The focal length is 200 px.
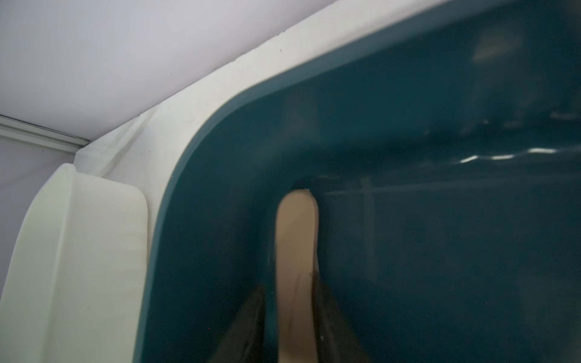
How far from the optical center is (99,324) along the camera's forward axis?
0.147 m

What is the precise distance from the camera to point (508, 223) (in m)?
0.073

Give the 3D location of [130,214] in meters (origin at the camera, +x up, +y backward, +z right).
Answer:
(-0.032, -0.191, -0.146)

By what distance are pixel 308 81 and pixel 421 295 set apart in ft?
0.287

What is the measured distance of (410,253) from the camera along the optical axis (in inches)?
3.38

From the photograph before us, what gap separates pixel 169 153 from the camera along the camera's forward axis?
0.722ft

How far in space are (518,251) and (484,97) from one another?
5.2cm

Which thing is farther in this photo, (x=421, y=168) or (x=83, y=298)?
(x=83, y=298)

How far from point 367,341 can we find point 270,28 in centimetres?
21.7

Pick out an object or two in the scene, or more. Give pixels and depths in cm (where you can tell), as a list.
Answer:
- dark teal box (201, 188): 8.8 cm
- peach pink knife (297, 252)

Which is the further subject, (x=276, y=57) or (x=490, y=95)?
(x=276, y=57)

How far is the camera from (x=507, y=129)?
0.230ft

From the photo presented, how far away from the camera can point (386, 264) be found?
0.293 ft

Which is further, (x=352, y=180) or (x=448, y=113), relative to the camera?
(x=352, y=180)

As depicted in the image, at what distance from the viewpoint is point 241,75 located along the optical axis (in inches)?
7.19

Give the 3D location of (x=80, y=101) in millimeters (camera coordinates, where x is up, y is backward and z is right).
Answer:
(104, -297, -301)

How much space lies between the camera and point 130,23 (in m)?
0.188

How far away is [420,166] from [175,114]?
24.1 centimetres
